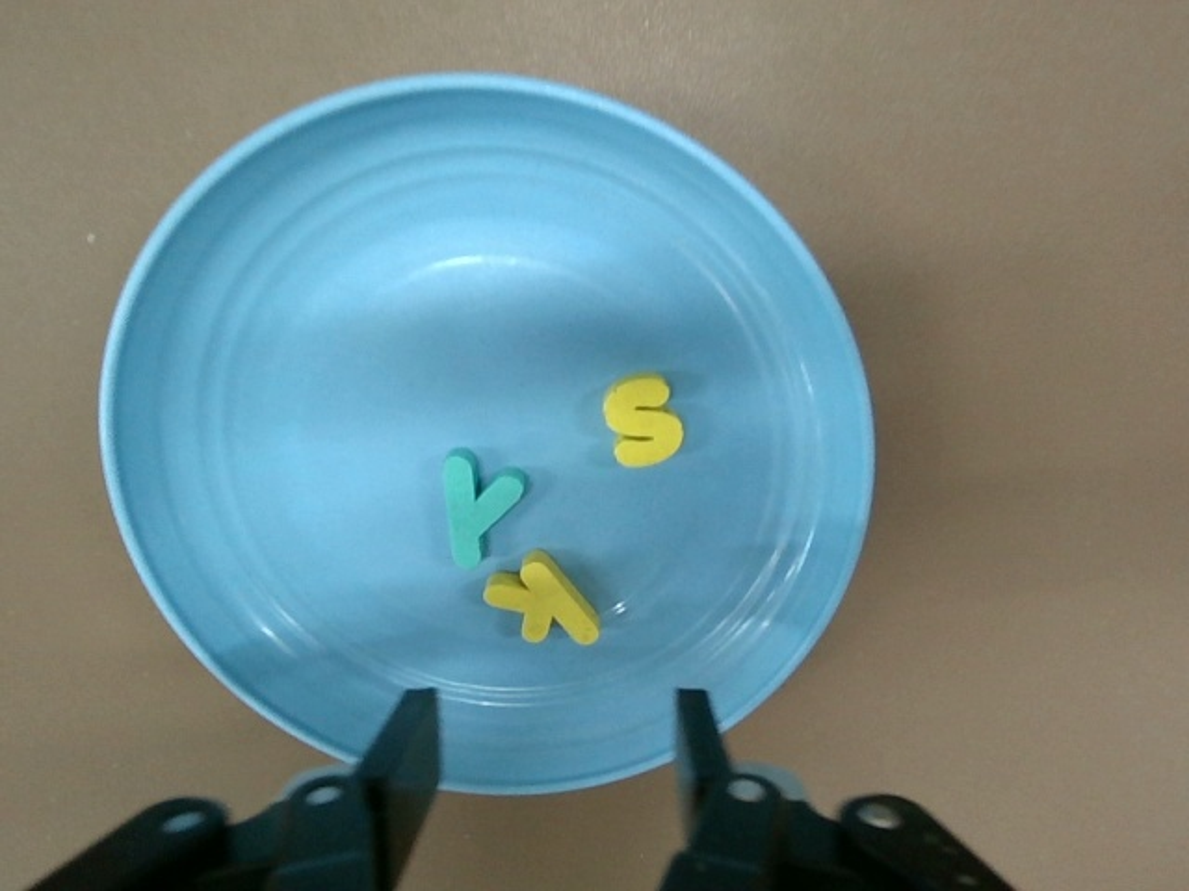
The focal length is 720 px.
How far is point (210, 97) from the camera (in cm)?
17.8
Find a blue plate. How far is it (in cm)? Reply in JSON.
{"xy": [418, 270], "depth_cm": 18.8}
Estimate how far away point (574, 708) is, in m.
0.229
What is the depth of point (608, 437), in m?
0.203
